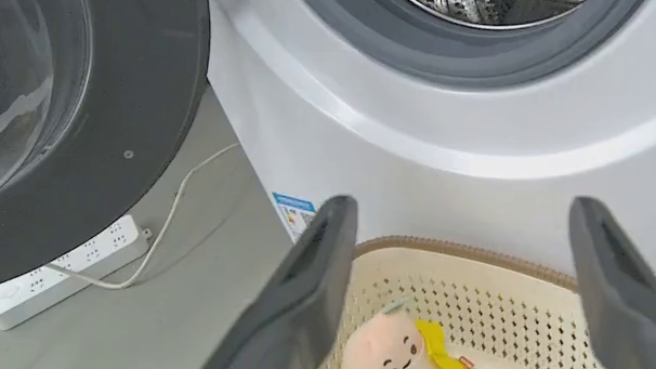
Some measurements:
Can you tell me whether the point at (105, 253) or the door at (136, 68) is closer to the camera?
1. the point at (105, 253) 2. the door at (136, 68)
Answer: 2
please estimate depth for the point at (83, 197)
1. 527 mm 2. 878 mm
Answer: 1
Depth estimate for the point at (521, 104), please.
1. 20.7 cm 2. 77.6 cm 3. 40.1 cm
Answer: 3
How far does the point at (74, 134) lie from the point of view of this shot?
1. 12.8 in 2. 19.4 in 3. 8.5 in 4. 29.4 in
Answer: 2
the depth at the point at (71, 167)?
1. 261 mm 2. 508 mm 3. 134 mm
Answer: 2
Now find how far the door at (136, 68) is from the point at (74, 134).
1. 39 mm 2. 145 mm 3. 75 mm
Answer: 3
